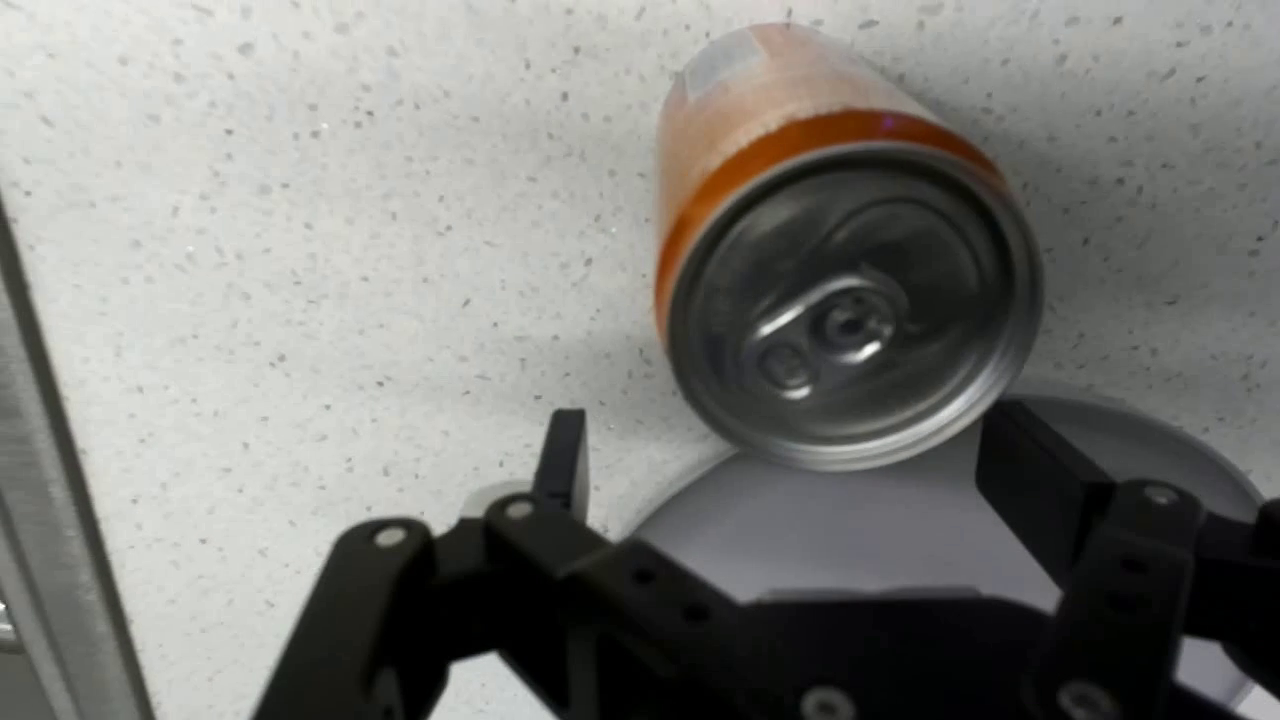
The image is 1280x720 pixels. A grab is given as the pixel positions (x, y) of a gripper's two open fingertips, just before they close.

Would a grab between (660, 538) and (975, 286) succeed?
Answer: No

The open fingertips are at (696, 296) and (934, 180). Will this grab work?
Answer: No

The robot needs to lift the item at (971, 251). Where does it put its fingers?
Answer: [[623, 329], [1028, 137]]

